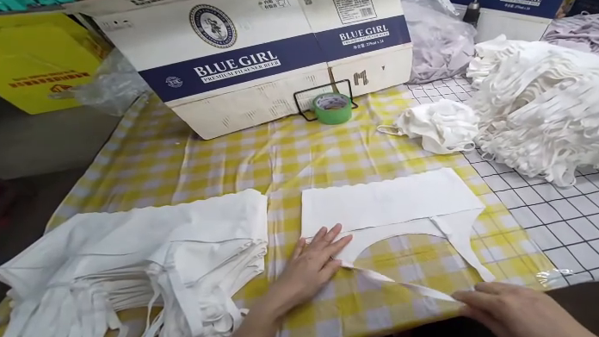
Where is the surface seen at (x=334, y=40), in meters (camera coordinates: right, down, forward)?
(0.081, -0.397, 0.625)

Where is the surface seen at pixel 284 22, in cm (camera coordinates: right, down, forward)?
(-2.7, -41.5, 60.0)

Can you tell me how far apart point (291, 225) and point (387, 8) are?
0.68 m

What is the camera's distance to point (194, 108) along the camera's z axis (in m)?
0.67

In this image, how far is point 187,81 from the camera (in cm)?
63.9

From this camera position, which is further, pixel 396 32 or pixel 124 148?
pixel 124 148

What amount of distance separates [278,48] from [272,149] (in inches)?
11.69

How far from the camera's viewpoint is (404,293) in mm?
358

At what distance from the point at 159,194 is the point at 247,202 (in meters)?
0.24

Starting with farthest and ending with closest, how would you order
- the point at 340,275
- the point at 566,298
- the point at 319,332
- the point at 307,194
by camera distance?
the point at 566,298 > the point at 307,194 > the point at 340,275 > the point at 319,332

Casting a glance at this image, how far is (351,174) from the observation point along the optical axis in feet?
1.81

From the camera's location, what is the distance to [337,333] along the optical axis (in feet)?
1.16

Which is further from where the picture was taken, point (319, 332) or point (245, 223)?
point (245, 223)

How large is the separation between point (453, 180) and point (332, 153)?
10.65 inches

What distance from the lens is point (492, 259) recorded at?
354 millimetres

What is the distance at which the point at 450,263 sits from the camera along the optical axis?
36.7 cm

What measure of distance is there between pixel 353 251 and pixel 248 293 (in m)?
0.17

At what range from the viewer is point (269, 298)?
35.4 centimetres

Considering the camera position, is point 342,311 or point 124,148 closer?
point 342,311

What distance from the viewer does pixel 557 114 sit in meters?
0.34

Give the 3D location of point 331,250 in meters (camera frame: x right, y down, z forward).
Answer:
(0.049, 0.162, 0.409)

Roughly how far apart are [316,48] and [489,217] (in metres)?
0.60

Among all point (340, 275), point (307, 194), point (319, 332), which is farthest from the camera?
point (307, 194)
